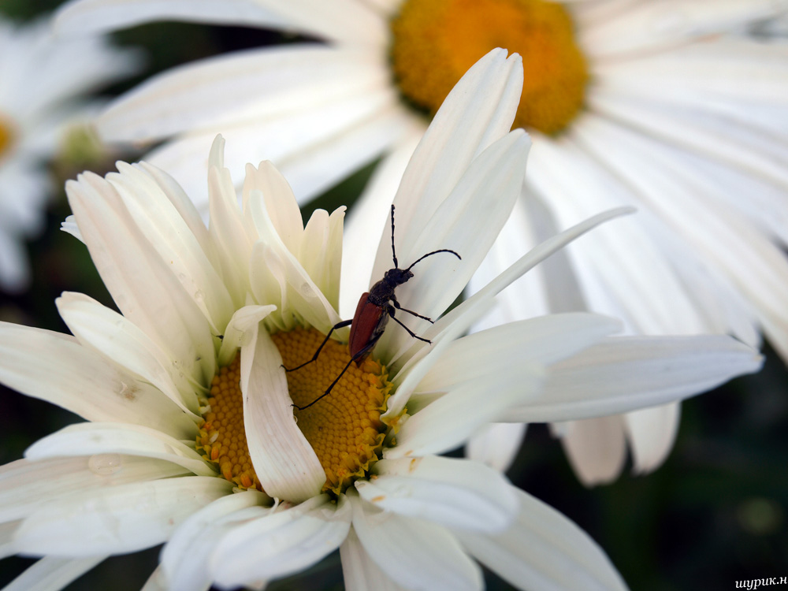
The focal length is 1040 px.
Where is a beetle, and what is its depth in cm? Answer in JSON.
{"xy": [373, 316], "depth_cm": 10.6}
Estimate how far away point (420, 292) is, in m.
0.105
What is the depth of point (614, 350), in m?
0.096
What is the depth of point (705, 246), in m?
0.138
